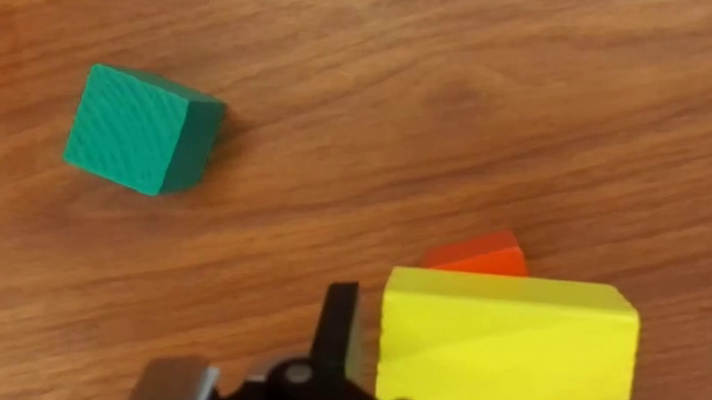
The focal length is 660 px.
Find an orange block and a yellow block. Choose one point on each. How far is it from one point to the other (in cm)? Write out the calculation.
Orange block: at (489, 255), depth: about 19.2 cm
Yellow block: at (509, 348), depth: about 16.2 cm
Offset across the image: about 2.2 cm
Depth offset = 19.2 - 16.2 = 3.0 cm
Straight-line distance = sqrt(offset across the image^2 + depth offset^2) = sqrt(2.2^2 + 3.0^2) = 3.7 cm
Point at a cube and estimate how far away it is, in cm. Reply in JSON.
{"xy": [147, 122], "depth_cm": 19.2}
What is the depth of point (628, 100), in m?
0.210
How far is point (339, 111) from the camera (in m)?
0.217
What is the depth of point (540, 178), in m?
0.216
